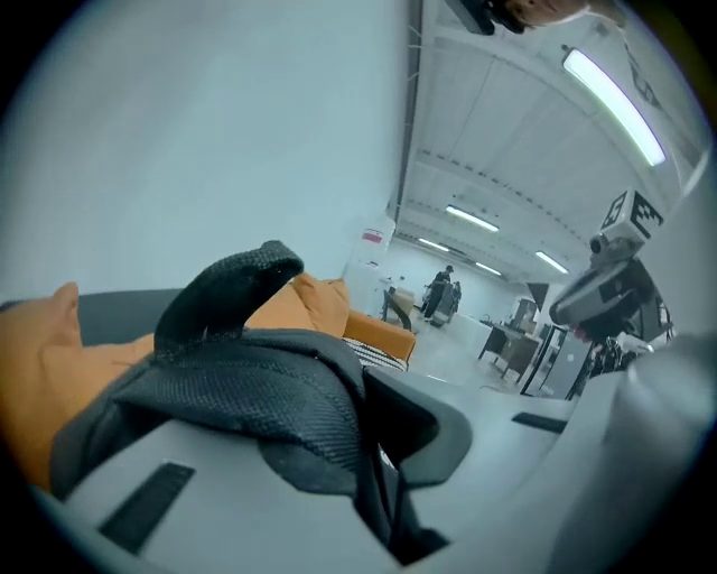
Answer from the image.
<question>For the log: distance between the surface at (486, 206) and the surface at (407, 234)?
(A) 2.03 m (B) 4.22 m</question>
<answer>A</answer>
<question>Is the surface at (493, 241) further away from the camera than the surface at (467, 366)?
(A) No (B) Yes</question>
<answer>B</answer>
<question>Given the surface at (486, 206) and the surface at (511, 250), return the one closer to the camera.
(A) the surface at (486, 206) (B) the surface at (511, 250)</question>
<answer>A</answer>
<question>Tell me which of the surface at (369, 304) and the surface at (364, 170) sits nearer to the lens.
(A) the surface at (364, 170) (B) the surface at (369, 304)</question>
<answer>A</answer>
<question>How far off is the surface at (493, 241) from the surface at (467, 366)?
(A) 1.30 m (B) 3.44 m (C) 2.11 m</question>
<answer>B</answer>
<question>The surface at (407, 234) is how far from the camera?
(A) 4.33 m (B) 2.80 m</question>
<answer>A</answer>
